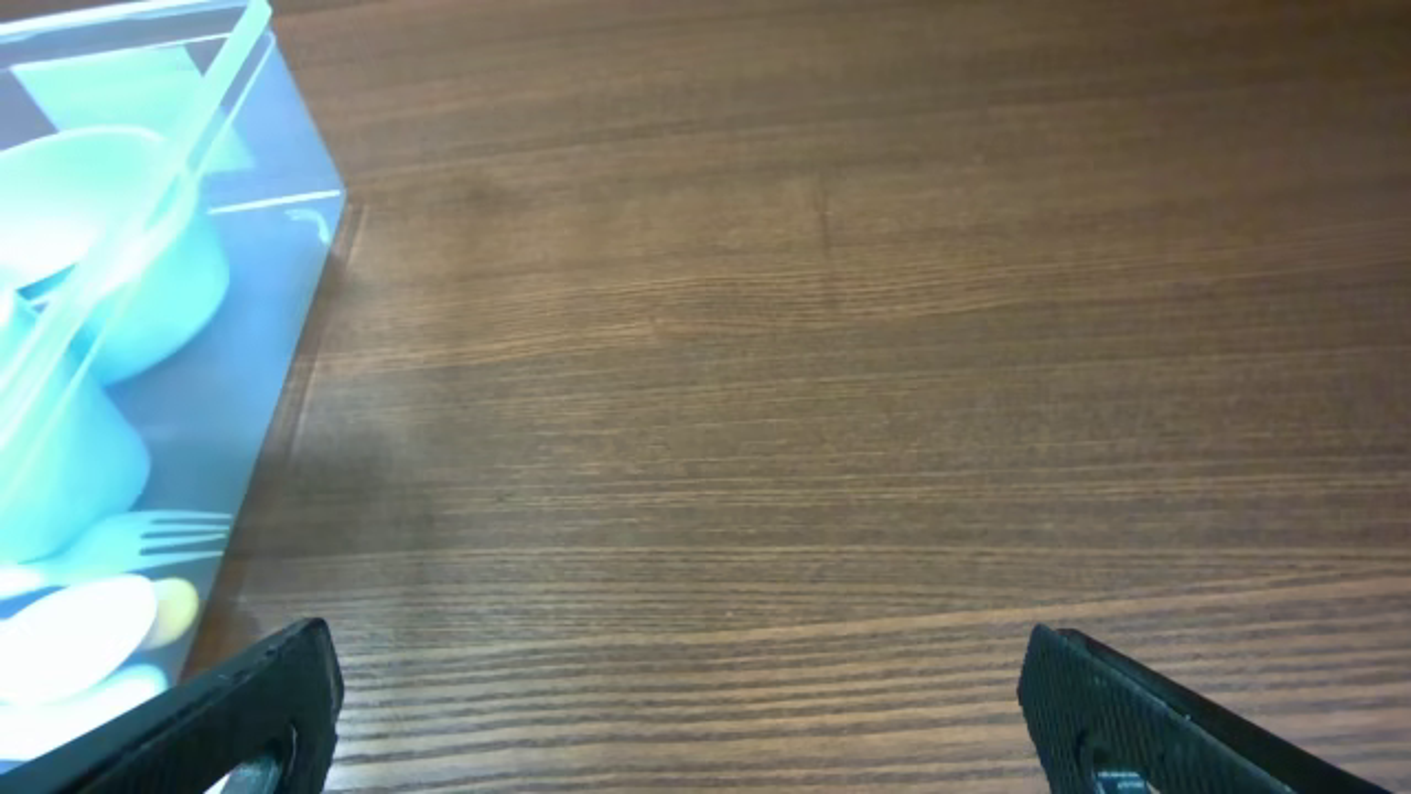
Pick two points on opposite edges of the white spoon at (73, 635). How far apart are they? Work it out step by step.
Physical size ≈ 3.0 cm
Endpoints: (59, 591), (91, 687)
Size in the image = sqrt((91 - 59)^2 + (687 - 591)^2) = 101 px
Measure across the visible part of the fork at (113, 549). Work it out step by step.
Physical size ≈ 1.7 cm
Endpoints: (108, 519), (118, 573)
Size in the image = sqrt((118 - 108)^2 + (573 - 519)^2) = 55 px
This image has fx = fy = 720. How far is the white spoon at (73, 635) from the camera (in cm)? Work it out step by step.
Depth = focal length * physical size / size in the image = 720 * 3.0 / 101 = 21.4 cm
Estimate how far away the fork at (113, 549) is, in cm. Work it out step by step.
Depth = focal length * physical size / size in the image = 720 * 1.7 / 55 = 22.3 cm
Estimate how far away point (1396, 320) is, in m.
0.258
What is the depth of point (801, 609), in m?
0.216
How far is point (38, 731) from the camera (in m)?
0.206
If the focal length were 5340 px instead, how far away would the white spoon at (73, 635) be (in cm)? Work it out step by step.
Depth = focal length * physical size / size in the image = 5340 * 3.0 / 101 = 158.6 cm
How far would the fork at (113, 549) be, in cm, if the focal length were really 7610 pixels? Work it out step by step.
Depth = focal length * physical size / size in the image = 7610 * 1.7 / 55 = 235.2 cm
